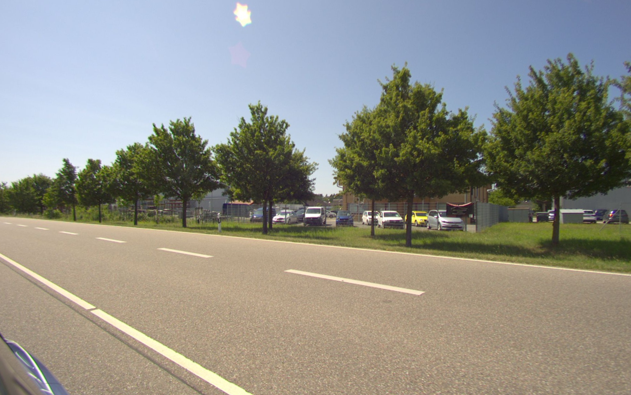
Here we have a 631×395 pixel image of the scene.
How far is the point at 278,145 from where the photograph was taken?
2244 cm

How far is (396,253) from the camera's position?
9.60m

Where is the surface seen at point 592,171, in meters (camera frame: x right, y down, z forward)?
(11.02, -1.01, 13.85)

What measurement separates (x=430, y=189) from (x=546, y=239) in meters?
8.97

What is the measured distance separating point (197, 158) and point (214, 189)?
3.74 metres

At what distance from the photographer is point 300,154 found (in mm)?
28727

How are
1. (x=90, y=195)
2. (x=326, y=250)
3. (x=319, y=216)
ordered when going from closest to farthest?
1. (x=326, y=250)
2. (x=319, y=216)
3. (x=90, y=195)

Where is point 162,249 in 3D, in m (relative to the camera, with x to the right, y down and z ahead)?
(-5.11, 1.67, 11.24)

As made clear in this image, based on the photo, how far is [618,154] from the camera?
1383cm

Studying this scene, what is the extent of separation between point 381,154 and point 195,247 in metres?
7.83

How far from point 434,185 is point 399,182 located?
1.43 metres

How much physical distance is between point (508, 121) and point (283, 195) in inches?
528

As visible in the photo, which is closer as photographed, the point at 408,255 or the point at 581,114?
the point at 408,255

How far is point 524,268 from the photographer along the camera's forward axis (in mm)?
7180

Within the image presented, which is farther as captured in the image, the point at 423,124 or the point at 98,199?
the point at 98,199

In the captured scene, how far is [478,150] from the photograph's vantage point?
13.4m

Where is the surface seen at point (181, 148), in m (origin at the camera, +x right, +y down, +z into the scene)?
(-10.20, -3.64, 25.72)

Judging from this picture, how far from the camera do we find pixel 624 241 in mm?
16621

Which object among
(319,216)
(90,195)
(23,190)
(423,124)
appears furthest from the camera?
(23,190)

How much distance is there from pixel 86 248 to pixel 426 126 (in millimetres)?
13058

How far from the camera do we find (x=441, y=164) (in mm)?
13091

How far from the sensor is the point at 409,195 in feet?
51.7

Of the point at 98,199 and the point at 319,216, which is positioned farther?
the point at 98,199
